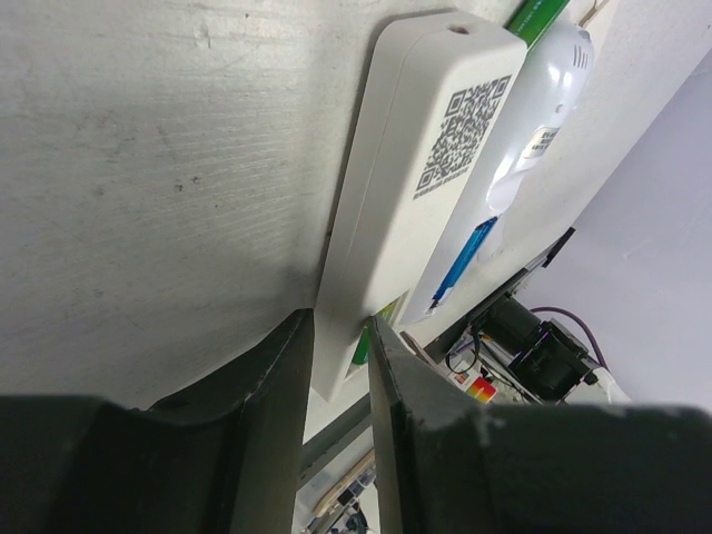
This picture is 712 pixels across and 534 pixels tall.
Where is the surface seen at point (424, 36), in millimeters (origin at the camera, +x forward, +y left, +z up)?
(86, -14, 47)

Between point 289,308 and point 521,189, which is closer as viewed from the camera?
point 289,308

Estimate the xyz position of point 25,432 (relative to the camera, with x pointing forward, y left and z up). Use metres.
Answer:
(0.032, 0.025, -0.012)

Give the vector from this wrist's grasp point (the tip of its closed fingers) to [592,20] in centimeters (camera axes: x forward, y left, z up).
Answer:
(2.3, -10.0, 11.7)

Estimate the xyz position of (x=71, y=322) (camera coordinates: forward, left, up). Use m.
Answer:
(0.082, 0.053, -0.009)

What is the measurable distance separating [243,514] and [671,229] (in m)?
0.81

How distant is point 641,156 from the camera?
677 mm

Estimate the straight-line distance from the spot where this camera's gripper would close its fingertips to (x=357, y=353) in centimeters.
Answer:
2.5

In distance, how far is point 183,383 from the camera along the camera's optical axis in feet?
0.42

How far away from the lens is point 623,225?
72.7cm

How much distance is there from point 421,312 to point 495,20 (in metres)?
0.12

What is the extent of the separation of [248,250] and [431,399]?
0.190 ft

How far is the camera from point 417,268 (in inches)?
5.99

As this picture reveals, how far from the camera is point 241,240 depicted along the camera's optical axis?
0.341 feet

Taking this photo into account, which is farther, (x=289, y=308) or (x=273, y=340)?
(x=289, y=308)

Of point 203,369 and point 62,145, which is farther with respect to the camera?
point 203,369

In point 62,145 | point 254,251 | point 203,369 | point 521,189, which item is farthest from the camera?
point 521,189

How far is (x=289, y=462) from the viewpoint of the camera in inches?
4.02

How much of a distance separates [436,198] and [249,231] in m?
0.05

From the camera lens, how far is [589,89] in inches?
9.81

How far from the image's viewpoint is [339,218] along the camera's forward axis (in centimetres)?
12.4

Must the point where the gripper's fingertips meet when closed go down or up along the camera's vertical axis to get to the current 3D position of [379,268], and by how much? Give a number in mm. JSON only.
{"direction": "up", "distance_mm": 18}

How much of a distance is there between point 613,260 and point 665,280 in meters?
0.08

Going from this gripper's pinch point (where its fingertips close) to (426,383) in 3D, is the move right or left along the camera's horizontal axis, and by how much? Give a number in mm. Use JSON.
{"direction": "right", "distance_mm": 19}

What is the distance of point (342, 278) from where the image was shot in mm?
137

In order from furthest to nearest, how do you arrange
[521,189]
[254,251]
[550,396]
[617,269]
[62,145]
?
[617,269] > [550,396] > [521,189] > [254,251] > [62,145]

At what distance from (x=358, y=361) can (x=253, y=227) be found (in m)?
0.09
